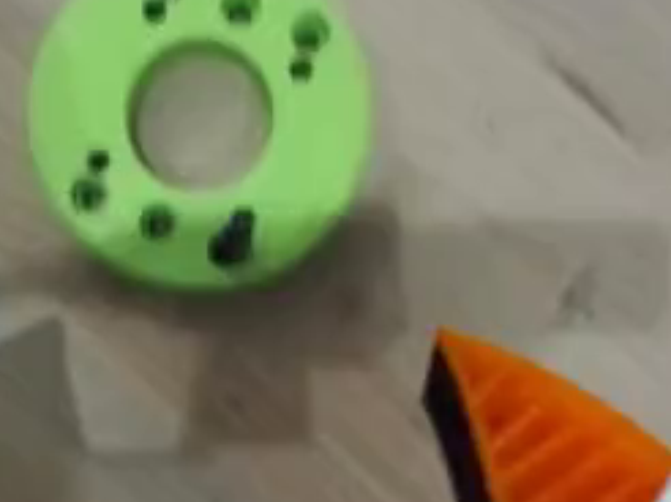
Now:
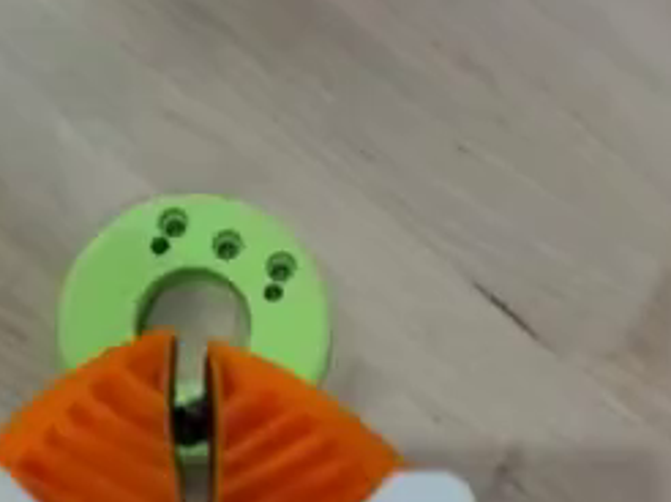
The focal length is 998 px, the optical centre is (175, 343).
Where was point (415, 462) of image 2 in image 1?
[462, 289]
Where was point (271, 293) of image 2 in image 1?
[298, 70]
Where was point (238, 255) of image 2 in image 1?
[254, 19]
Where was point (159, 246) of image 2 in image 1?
[153, 10]
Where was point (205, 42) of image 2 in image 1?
out of view
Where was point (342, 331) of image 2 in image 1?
[382, 123]
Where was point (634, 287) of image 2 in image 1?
out of view
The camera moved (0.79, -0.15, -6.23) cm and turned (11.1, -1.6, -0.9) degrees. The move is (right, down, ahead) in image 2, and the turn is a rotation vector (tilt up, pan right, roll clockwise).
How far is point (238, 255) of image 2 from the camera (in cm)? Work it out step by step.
Same point in image 1: (254, 19)
Lens distortion: small
Corrected for the turn = (254, 19) rotated by (-11.1, 1.6, 0.9) degrees = (282, 223)
Shift in x = 282 - 238 = 44 px
Pixels from centre = 282 - 175 = 107 px
Depth = (focal length × move right - pixels from centre × move ahead) / shift = (998 × 0.79 - 107 × (-6.23)) / 44 = (788.42 - (-666.61)) / 44 = 1455.03 / 44 = 33.1 cm
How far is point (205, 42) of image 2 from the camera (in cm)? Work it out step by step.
Same point in image 1: out of view, so can't triangulate
Depth by eye ≈ 35.8 cm
